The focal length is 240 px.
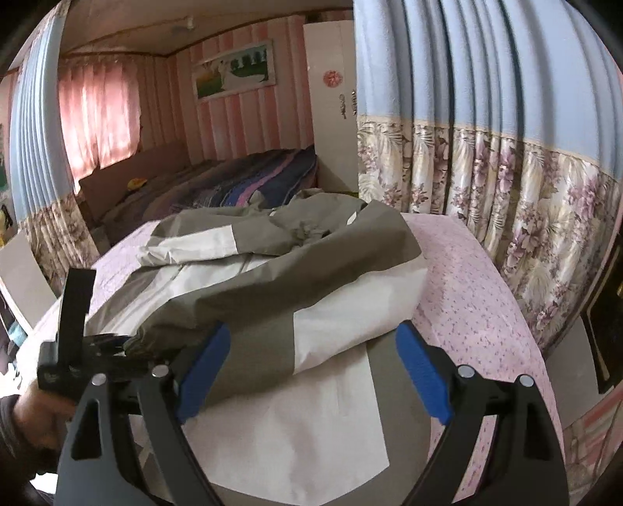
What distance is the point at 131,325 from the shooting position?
296mm

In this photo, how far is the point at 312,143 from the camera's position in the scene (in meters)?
3.08

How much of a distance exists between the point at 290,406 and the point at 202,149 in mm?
4012

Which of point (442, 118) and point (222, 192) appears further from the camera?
point (222, 192)

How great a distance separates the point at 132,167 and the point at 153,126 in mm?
839

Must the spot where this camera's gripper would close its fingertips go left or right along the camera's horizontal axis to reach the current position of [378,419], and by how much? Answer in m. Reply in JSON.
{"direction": "right", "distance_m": 0.063}

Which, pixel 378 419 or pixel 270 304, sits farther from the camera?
pixel 270 304

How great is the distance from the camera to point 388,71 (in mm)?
393

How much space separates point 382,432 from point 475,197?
23.11 inches

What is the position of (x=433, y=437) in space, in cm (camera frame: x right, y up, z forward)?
(11.4, -17.1, 15.5)

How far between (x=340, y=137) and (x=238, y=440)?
2.73 m

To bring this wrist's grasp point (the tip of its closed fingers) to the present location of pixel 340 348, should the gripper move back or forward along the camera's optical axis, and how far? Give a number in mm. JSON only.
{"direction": "forward", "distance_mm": 115}

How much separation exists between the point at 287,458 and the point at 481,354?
24.7cm

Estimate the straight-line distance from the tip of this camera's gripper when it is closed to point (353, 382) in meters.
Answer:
0.14

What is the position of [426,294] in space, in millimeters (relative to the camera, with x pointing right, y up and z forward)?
(171, -58, 327)

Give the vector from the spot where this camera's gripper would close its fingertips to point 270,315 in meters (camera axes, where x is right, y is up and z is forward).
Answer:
(-0.049, -0.031, 0.137)

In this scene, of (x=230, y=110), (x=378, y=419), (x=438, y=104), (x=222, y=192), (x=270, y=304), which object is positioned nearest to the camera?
(x=378, y=419)

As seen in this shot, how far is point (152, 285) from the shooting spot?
0.41 meters

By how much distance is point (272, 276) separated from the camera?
10.17 inches

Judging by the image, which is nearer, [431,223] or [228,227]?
[228,227]

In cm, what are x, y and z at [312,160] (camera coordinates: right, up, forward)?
(-0.5, 98.6, 233.2)

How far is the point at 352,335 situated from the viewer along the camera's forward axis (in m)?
0.25

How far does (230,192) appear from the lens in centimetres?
157.3

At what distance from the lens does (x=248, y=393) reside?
0.22 m

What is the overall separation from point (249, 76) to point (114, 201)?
2.44 meters

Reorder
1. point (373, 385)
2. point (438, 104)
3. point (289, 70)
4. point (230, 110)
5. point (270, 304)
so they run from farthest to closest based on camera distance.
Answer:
point (230, 110)
point (289, 70)
point (438, 104)
point (270, 304)
point (373, 385)

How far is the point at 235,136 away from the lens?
10.293ft
